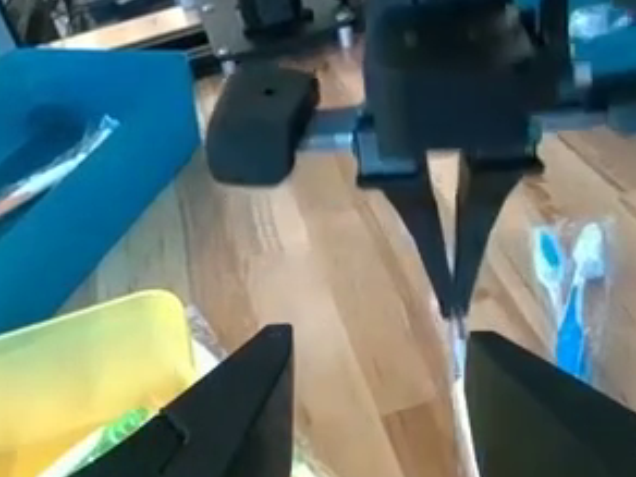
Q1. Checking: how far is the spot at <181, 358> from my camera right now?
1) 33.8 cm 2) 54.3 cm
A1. 1) 33.8 cm

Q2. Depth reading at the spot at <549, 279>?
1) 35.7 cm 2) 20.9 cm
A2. 1) 35.7 cm

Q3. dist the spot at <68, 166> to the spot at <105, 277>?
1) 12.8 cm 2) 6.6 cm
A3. 1) 12.8 cm

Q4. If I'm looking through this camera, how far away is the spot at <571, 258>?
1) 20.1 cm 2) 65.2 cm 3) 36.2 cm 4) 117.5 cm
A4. 3) 36.2 cm

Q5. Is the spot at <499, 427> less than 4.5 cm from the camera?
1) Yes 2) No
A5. 2) No

